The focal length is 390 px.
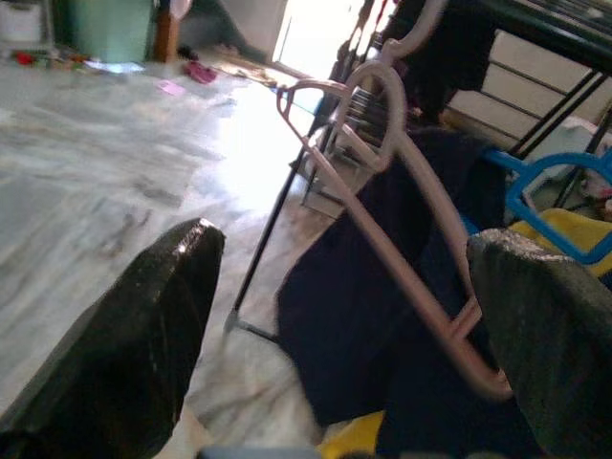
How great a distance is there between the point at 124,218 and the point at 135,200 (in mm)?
96

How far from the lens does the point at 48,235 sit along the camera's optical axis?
102.3 cm

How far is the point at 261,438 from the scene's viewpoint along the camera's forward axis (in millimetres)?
822

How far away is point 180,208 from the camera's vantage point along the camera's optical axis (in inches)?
50.38

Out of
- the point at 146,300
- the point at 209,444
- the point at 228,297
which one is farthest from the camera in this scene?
the point at 228,297

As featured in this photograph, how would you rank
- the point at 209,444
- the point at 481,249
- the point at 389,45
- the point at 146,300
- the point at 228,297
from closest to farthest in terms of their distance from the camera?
the point at 146,300, the point at 481,249, the point at 389,45, the point at 209,444, the point at 228,297

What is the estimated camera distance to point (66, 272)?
957mm

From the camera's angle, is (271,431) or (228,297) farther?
(228,297)

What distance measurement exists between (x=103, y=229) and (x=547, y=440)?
120.2 centimetres

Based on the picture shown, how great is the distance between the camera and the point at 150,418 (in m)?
0.066

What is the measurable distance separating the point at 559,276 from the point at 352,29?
0.761 m

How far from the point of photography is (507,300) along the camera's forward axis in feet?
0.272

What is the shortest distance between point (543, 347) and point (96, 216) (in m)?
1.247

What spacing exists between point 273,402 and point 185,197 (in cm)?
75.7

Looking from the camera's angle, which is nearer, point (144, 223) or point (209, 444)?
point (209, 444)

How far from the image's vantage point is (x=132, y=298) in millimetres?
64

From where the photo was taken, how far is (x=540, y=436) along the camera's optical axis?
0.074 metres

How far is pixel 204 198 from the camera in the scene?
1.367 meters

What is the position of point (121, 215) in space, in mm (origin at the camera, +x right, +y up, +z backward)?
(-558, 29, -1168)

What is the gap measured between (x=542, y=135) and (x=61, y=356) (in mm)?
1292

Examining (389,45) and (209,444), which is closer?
(389,45)

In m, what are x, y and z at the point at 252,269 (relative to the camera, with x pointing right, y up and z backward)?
(-0.128, -0.105, -0.929)

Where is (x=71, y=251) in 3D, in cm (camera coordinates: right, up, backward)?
(-61.4, -7.0, -100.7)
